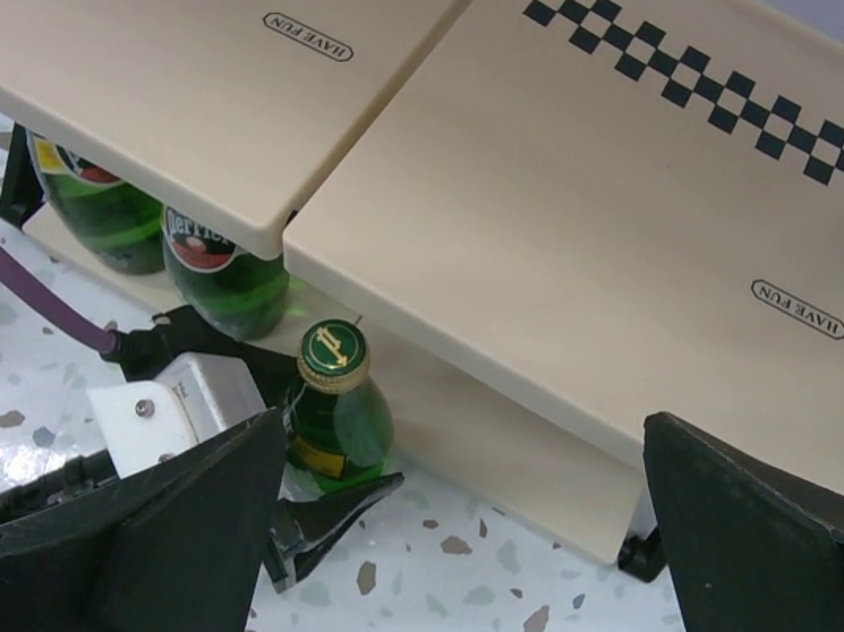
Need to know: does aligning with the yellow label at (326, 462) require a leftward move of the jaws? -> Yes
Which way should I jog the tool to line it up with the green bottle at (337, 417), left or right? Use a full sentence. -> For alignment with the green bottle at (337, 417), the direction of travel is left.
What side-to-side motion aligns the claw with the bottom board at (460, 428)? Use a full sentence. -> The lateral offset of the bottom board at (460, 428) from the gripper fingertips is 0.4 cm left.
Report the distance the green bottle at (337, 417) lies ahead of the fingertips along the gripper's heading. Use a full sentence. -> Moving straight along its axis, the tool tip reaches the level of the green bottle at (337, 417) after 7.5 cm.
